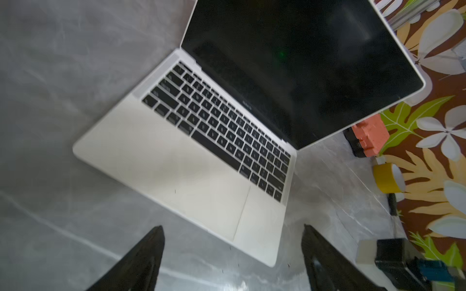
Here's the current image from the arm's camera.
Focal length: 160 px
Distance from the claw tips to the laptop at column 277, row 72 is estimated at 9.3 inches.
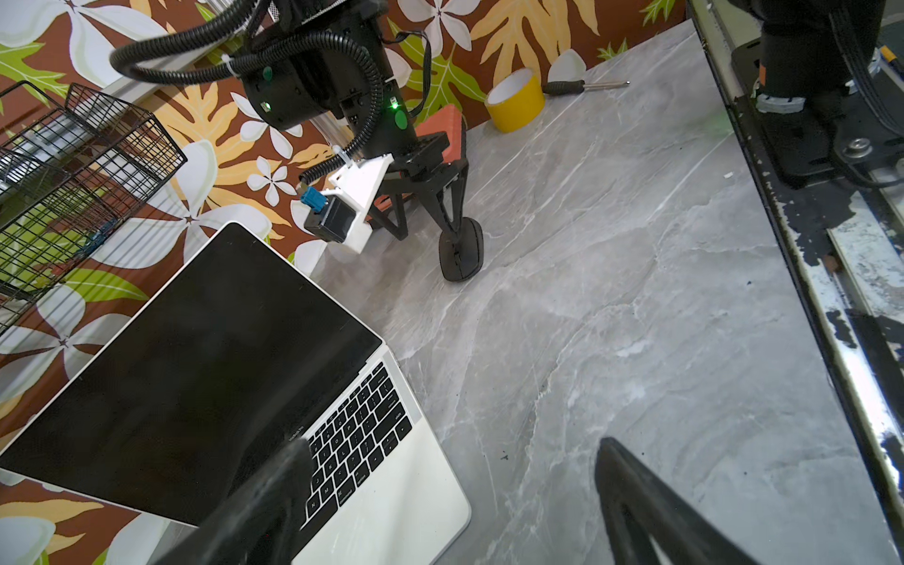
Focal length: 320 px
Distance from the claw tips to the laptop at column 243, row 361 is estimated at 13.1 inches.
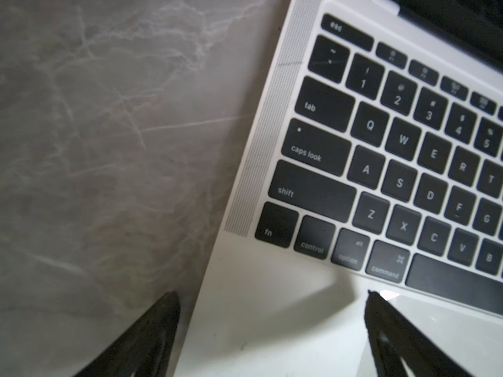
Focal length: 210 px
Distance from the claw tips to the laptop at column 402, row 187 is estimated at 3.2 inches.
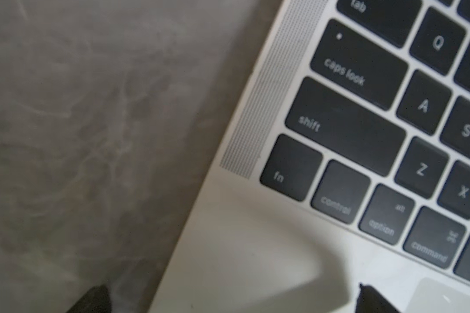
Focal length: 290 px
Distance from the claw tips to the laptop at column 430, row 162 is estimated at 3.2 inches.
